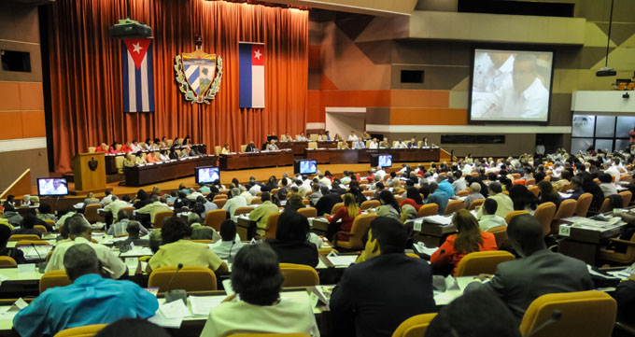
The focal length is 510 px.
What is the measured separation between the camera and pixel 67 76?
1440cm

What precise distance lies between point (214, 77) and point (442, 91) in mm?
9049

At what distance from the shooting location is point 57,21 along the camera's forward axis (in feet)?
45.9

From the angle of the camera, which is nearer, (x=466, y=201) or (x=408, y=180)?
(x=466, y=201)

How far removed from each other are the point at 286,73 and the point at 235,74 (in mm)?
2265

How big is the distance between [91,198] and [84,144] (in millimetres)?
6523

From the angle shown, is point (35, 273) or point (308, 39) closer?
point (35, 273)

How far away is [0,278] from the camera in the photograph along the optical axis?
3.74 meters

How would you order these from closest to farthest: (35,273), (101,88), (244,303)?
1. (244,303)
2. (35,273)
3. (101,88)

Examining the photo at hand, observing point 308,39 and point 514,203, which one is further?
point 308,39

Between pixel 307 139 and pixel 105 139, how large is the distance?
7040mm

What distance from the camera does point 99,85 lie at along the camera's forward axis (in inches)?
598

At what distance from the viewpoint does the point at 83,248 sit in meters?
2.67

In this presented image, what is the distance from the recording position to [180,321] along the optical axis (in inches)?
108

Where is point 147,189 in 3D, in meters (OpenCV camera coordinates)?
(-4.21, 0.53, 12.58)

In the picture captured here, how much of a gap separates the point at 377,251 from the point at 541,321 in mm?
983

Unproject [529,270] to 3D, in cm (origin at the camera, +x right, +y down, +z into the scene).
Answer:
(114, 55, 273)

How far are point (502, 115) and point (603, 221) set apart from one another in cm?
1562

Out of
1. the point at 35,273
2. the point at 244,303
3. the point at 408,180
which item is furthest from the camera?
the point at 408,180

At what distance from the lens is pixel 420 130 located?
20.5 m

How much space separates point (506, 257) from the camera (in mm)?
3592

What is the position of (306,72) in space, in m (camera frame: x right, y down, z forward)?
(-0.44, -3.90, 20.67)

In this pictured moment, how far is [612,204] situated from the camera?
746 centimetres
